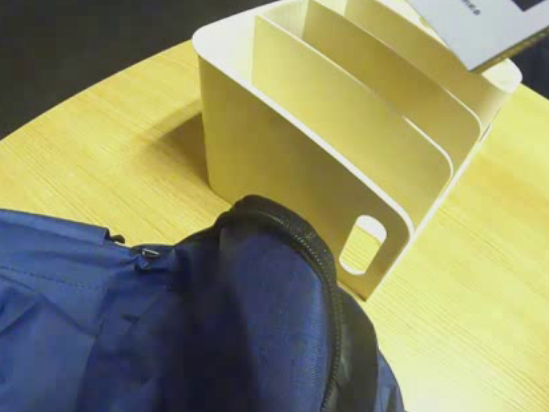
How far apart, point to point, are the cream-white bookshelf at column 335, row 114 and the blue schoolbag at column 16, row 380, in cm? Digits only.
36
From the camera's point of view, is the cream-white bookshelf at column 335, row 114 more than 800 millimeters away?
No
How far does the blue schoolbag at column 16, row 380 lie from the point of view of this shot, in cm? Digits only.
23
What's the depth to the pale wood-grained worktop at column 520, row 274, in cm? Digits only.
42
